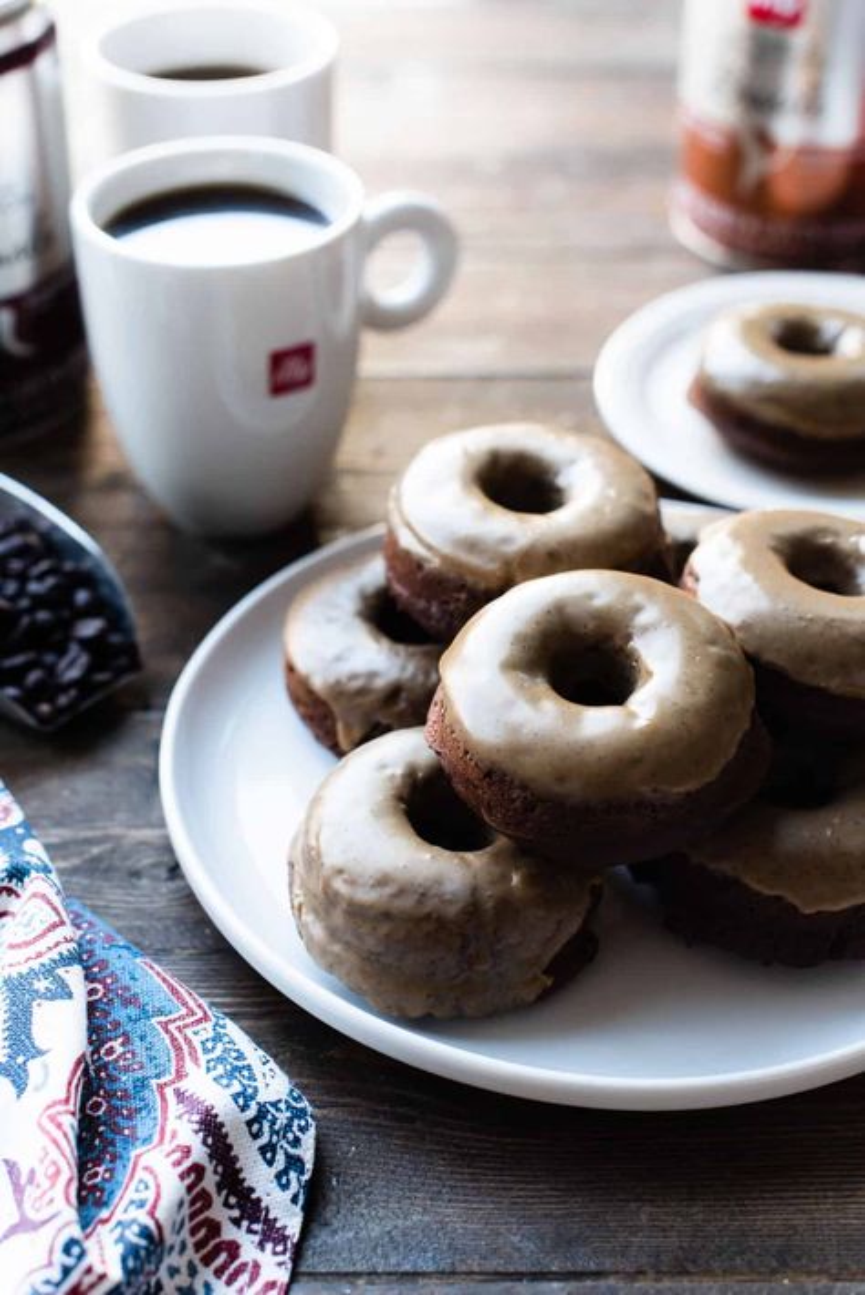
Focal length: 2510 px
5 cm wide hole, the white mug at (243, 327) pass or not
No.
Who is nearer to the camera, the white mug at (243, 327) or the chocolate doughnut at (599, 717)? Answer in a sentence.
Of the white mug at (243, 327) and the chocolate doughnut at (599, 717), the one in front from the camera's view is the chocolate doughnut.
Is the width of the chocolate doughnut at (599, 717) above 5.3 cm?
Yes.
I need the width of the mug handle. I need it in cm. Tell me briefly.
The mug handle measures 2.7 cm across.
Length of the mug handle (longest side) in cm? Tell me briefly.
Along its longest axis, the mug handle measures 3.9 cm.
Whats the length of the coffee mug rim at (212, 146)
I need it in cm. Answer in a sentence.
The actual length of the coffee mug rim at (212, 146) is close to 8.0 cm.
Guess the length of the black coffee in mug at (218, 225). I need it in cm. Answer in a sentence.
At full length, the black coffee in mug at (218, 225) measures close to 6.2 cm.
